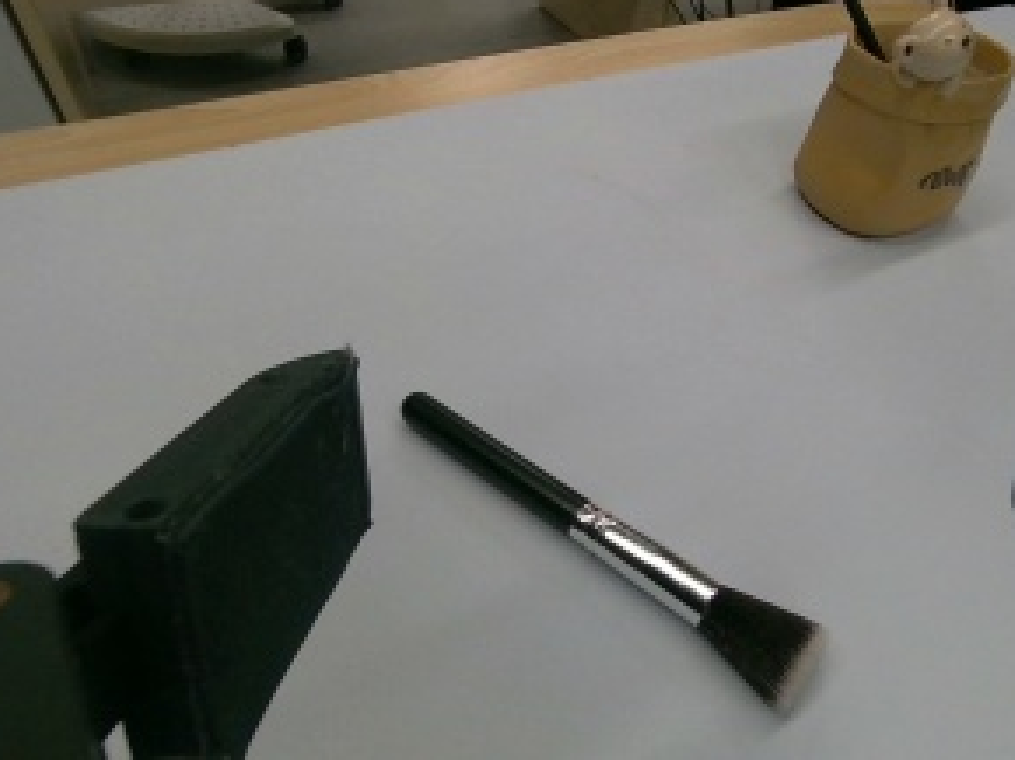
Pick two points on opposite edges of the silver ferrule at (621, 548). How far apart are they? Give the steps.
Real span ≈ 4.5 cm
Edges: (574, 517), (705, 605)
Apparent span = √((705 − 574)² + (605 − 517)²) = 158 px
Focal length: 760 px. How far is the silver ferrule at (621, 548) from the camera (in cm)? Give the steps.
Distance = focal length × real span / apparent span = 760 × 4.5 / 158 = 21.6 cm
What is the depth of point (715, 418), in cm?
26.9
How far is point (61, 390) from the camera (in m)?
0.255
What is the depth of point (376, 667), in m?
0.197
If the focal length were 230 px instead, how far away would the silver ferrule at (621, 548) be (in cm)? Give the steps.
Distance = focal length × real span / apparent span = 230 × 4.5 / 158 = 6.6 cm
